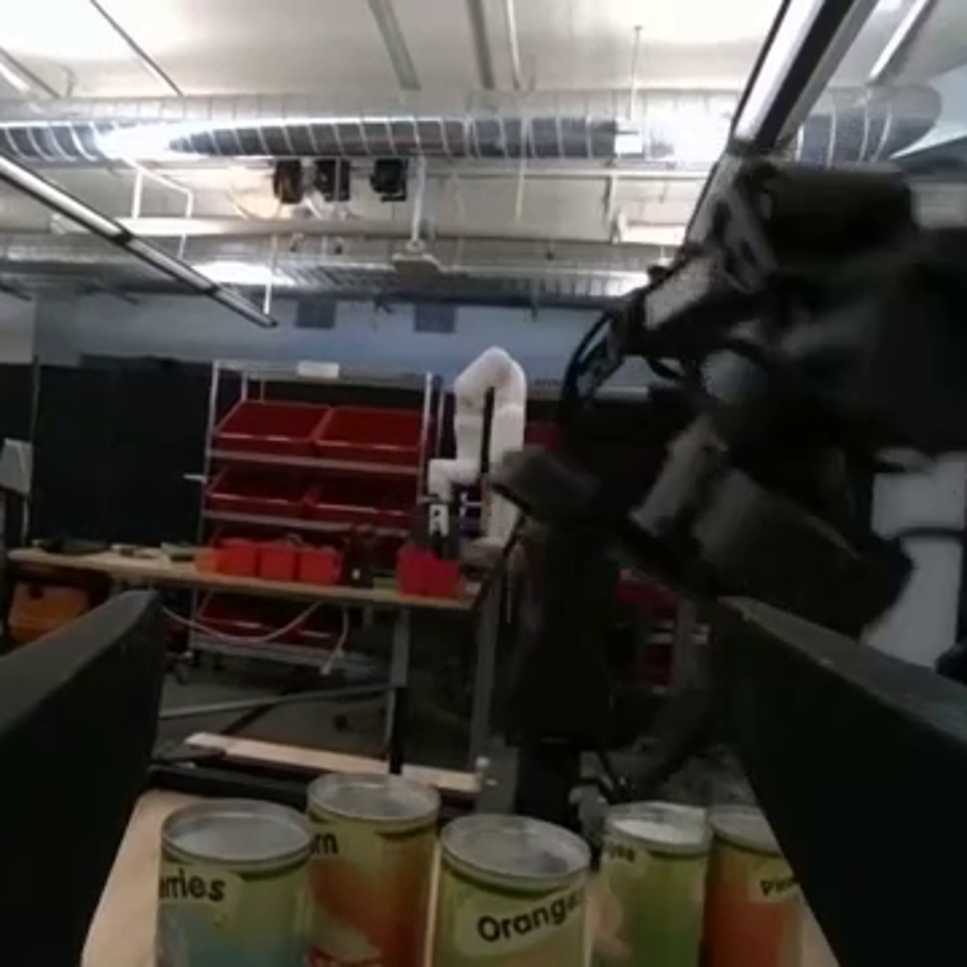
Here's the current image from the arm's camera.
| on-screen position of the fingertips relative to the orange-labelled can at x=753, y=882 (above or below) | above |
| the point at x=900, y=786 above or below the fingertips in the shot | below |
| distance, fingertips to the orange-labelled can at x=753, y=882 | 42 centimeters |
